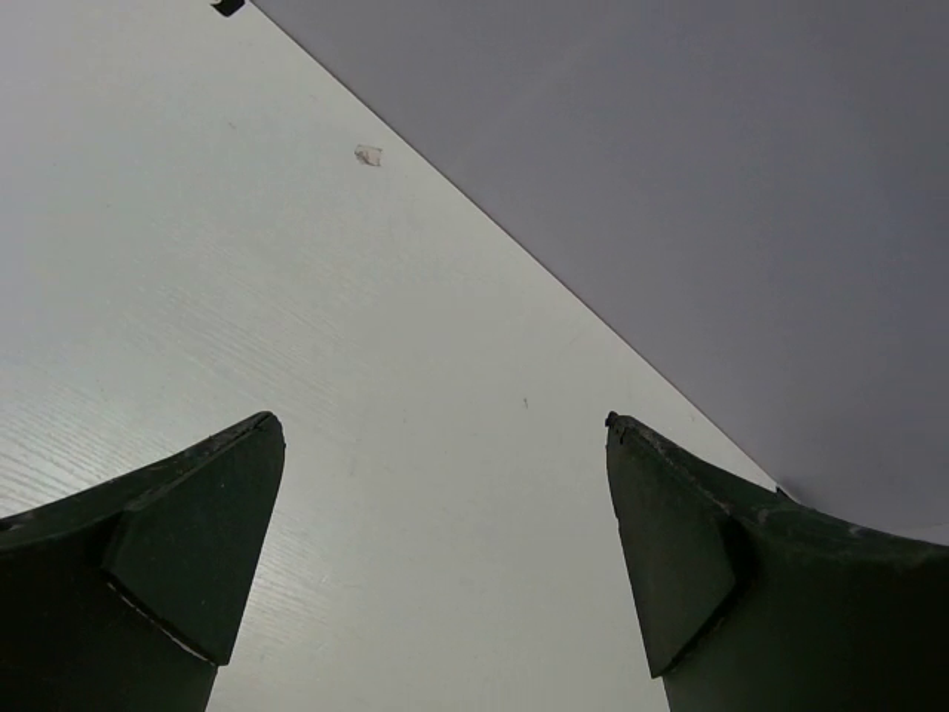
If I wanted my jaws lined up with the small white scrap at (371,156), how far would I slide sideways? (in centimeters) 8.1 centimeters left
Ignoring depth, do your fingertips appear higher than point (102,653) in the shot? yes
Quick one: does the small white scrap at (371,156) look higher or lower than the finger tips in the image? higher
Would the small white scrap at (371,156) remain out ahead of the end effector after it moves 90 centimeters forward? no
